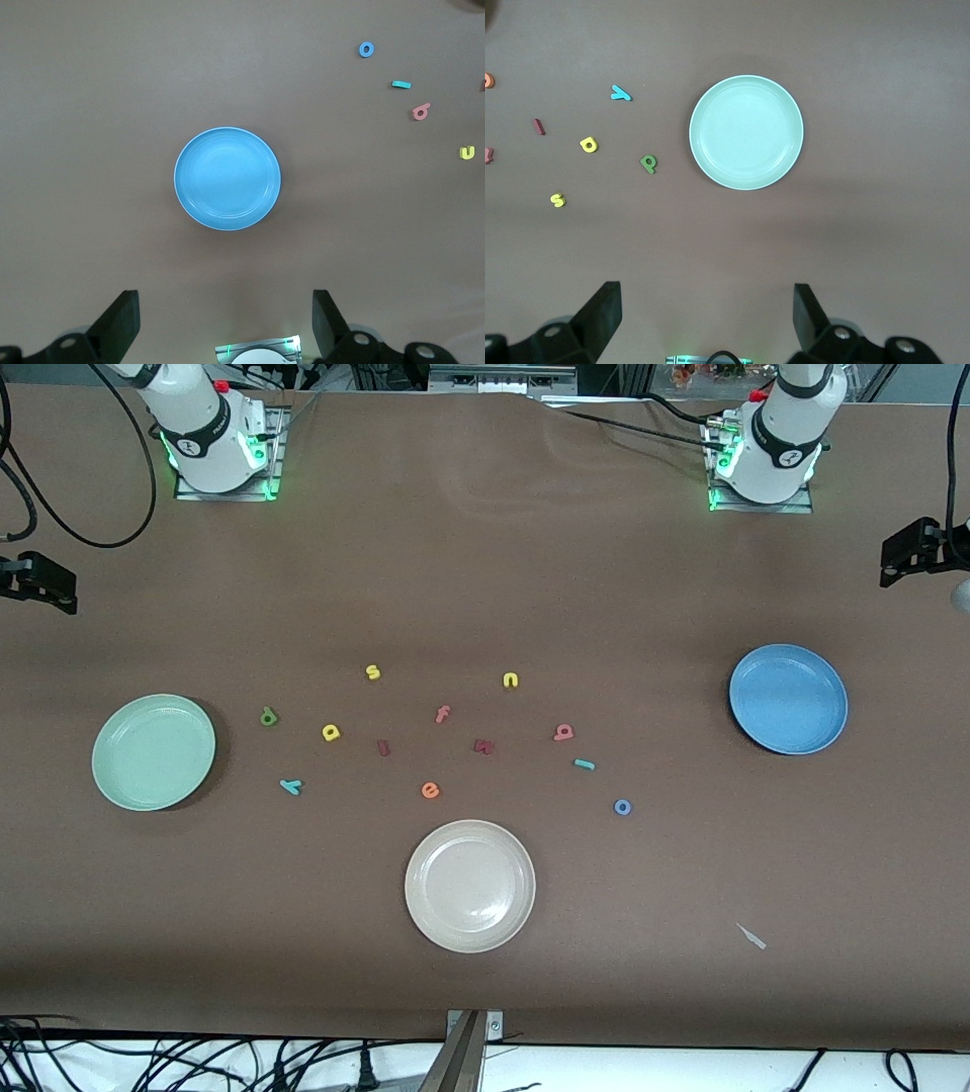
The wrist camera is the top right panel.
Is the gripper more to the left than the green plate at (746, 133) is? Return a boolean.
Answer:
True
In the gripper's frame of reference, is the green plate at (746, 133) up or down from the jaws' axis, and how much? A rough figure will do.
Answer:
11 cm up
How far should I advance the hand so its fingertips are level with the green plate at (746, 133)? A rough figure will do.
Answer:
Roughly 38 cm
